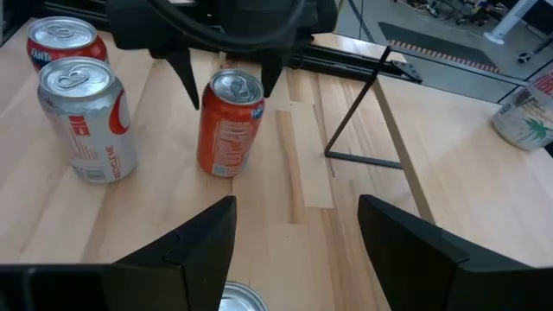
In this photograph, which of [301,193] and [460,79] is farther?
[460,79]

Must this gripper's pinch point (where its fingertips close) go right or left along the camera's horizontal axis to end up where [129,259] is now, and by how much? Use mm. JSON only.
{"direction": "left", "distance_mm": 42}

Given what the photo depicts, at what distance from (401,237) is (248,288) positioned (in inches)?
4.72

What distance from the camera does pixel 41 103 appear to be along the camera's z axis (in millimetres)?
227

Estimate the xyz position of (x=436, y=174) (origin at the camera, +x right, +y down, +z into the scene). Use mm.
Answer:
(140, 15, 240)

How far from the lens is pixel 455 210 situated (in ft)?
0.721

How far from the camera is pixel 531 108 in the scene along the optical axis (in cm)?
28.0

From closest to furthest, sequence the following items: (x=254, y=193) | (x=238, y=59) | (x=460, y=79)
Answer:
(x=254, y=193), (x=238, y=59), (x=460, y=79)

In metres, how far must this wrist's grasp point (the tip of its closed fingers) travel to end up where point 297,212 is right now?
0.247

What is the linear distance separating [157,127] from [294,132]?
0.197 metres

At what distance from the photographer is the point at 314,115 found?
0.476 metres

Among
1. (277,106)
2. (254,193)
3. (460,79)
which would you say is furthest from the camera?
(460,79)

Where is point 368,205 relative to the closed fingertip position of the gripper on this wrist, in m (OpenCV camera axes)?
(0.022, -0.002, -0.013)

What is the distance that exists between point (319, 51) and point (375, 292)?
18.25 inches

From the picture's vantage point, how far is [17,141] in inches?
12.28

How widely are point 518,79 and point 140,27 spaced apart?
397.4 cm

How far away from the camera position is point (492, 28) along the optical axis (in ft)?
12.175

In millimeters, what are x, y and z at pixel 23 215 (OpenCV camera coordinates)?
(-242, 56, 268)

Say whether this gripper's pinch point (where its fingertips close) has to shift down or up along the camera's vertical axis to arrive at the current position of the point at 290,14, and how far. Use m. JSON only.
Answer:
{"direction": "up", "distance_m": 0.109}

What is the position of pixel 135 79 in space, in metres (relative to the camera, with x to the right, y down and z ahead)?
(-0.209, -0.118, 0.419)

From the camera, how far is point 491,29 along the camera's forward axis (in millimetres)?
3732

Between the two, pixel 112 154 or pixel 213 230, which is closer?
pixel 213 230

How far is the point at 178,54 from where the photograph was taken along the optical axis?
0.218 meters

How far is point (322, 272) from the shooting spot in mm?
310

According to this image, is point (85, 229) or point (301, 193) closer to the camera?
point (85, 229)

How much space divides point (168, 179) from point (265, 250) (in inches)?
5.54

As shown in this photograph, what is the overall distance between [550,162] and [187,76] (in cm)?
38.6
